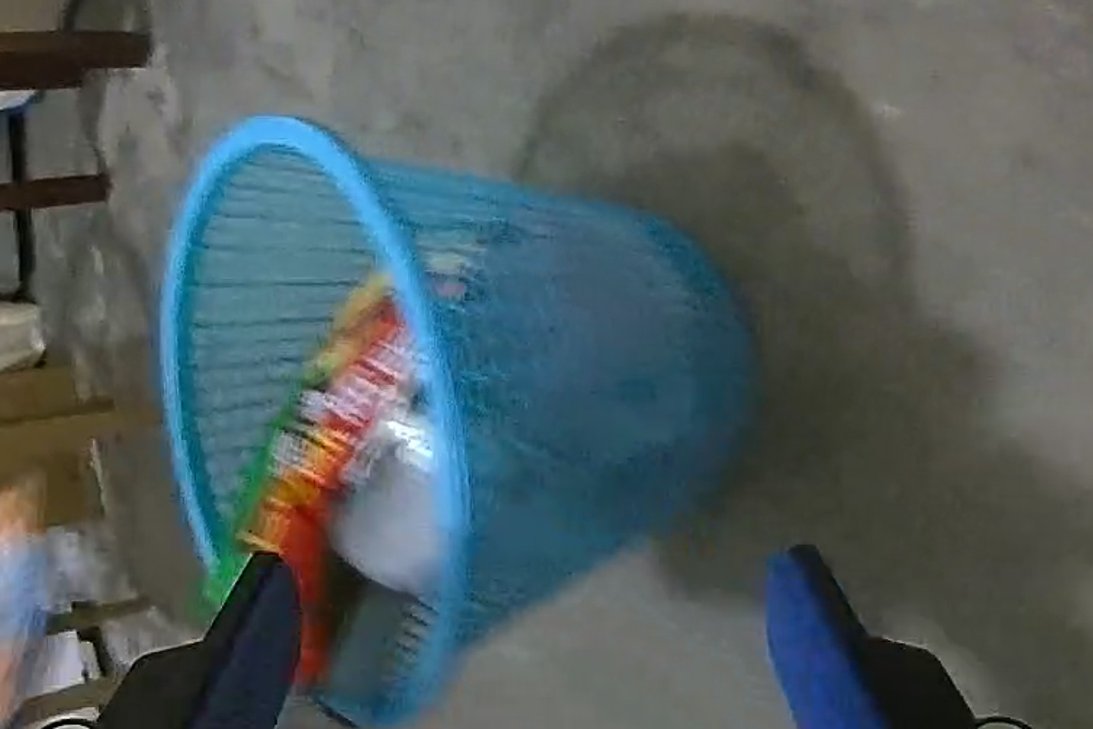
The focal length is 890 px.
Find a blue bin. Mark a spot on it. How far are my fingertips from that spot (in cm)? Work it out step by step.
Where the fingertips would meet: pixel (541, 599), depth ~ 12.9 cm
Blue bin: pixel (587, 355), depth ~ 33.5 cm
Forward = object depth - fingertip depth = 33.5 - 12.9 = 20.6 cm
Right of the fingertips ~ 1.9 cm
Down from the fingertips ~ -3.6 cm
Distance = sqrt(forward**2 + right**2 + down**2) = sqrt(20.6**2 + 1.9**2 + (-3.6)**2) = 21.0 cm
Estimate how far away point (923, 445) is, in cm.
35.1
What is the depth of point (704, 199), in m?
0.42
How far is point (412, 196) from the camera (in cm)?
31.2
